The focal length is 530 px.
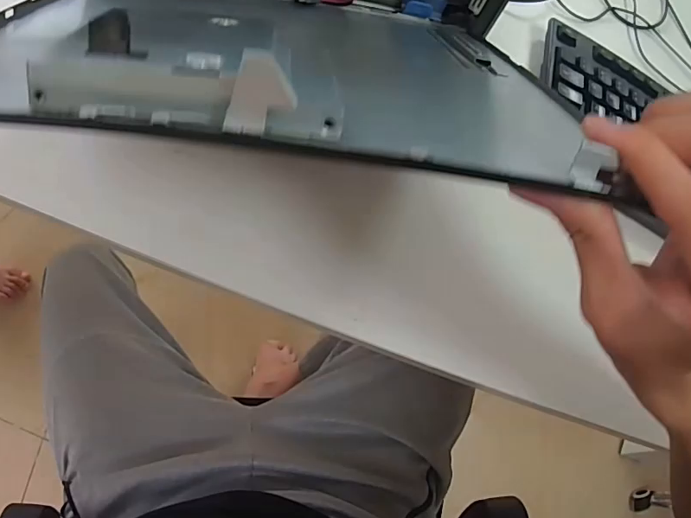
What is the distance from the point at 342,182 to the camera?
341 millimetres

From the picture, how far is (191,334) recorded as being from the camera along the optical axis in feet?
3.104

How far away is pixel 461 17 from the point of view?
0.362 metres

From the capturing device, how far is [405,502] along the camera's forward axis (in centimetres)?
50.5

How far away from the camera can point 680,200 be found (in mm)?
142

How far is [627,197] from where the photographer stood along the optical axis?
156mm

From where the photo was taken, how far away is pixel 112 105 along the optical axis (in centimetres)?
13.0

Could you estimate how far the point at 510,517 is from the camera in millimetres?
520
